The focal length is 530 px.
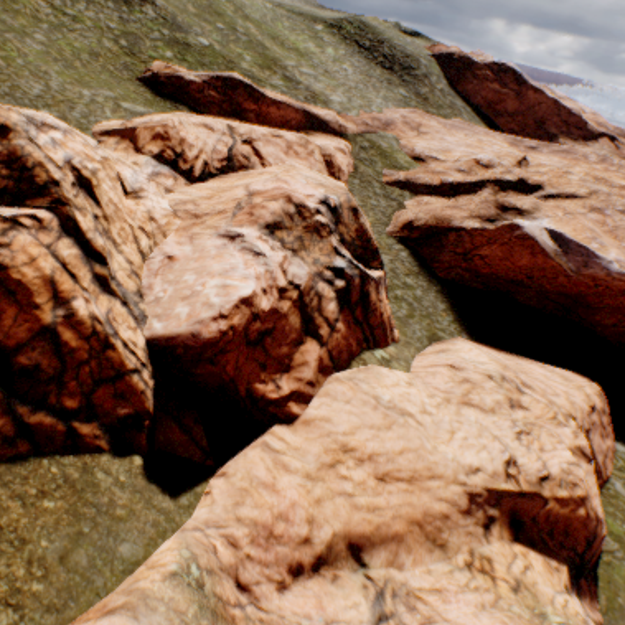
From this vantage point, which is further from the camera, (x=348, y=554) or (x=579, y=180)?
(x=579, y=180)

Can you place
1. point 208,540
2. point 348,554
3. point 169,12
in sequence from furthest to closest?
point 169,12, point 348,554, point 208,540

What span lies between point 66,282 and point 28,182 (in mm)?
3905

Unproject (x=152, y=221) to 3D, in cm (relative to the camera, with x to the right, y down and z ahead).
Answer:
(-759, -432, 2373)

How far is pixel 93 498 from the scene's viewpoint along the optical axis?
1608cm

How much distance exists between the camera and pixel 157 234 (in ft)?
77.0

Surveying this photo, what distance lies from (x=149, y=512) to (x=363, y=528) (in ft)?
23.2

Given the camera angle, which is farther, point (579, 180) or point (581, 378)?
point (579, 180)

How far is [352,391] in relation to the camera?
73.9ft

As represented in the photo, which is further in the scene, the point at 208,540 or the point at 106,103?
the point at 106,103

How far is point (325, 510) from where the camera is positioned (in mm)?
18466

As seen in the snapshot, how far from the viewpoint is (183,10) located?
48.8 meters

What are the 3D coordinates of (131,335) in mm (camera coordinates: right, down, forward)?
(-6665, 801, 18619)

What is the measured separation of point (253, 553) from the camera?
1718cm

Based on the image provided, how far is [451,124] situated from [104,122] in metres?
40.9

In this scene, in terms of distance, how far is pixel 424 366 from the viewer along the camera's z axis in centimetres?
2775

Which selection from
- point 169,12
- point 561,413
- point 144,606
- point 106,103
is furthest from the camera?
point 169,12

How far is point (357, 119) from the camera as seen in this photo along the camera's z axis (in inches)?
1901

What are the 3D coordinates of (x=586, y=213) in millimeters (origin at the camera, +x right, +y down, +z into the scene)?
(19671, -7567, 41761)

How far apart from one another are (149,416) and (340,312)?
31.6ft

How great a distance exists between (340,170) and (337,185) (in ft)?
39.6

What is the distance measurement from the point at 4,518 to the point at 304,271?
13996mm

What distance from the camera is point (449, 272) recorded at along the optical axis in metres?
37.2
